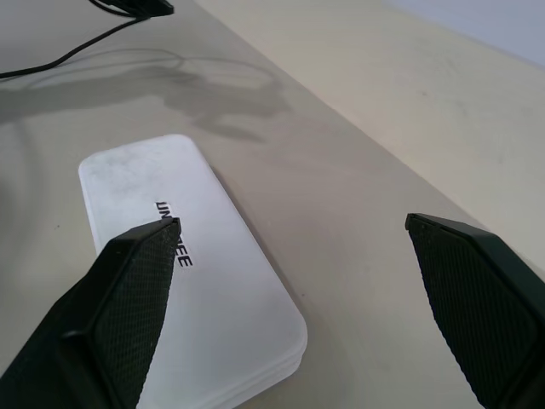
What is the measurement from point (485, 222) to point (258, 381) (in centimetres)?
21.9

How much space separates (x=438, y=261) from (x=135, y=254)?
0.07 m

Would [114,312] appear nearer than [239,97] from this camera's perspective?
Yes

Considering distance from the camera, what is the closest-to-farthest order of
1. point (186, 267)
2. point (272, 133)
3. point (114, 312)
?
point (114, 312) < point (186, 267) < point (272, 133)

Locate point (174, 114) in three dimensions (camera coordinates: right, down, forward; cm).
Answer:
(-9.2, -8.8, 33.1)

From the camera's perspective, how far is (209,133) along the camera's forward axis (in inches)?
12.20

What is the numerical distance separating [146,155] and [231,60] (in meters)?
0.23

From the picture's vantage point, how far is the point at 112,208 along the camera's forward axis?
0.21 meters

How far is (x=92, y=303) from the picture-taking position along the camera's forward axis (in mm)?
58

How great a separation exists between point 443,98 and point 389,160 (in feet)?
0.53

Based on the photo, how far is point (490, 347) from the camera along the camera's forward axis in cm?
6.4

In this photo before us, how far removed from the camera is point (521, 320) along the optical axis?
5.8 cm

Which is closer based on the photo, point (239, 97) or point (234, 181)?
point (234, 181)

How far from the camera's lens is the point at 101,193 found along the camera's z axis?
0.699 feet

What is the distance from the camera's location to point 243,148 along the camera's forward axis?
0.970 ft

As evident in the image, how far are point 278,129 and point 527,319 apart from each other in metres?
0.28

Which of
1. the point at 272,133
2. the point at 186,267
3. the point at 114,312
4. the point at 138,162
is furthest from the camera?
the point at 272,133

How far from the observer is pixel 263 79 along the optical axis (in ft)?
1.28

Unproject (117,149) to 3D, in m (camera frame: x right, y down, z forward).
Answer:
(-0.108, -0.039, 0.241)

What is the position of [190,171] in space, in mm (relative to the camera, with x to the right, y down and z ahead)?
(-53, -22, 230)

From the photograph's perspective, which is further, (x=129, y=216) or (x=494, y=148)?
(x=494, y=148)

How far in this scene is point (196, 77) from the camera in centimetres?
38.3
